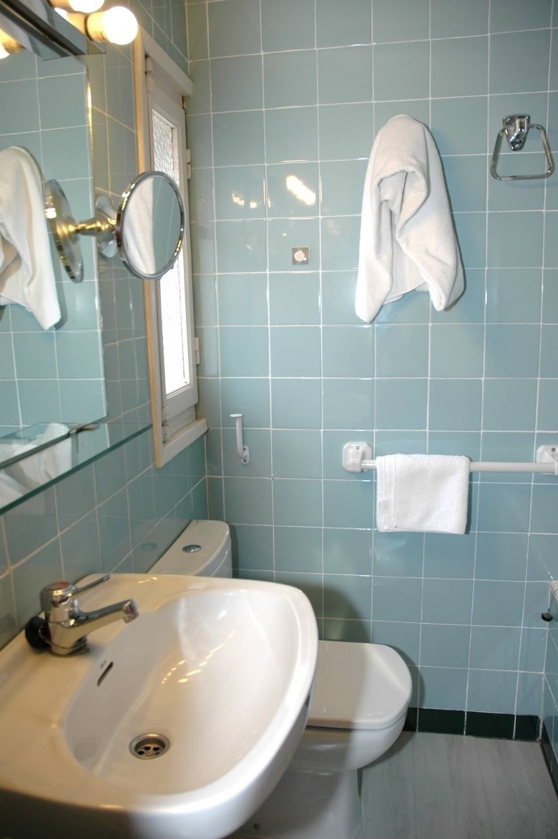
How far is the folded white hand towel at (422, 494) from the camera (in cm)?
193.4
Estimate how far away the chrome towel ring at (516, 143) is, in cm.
173.0
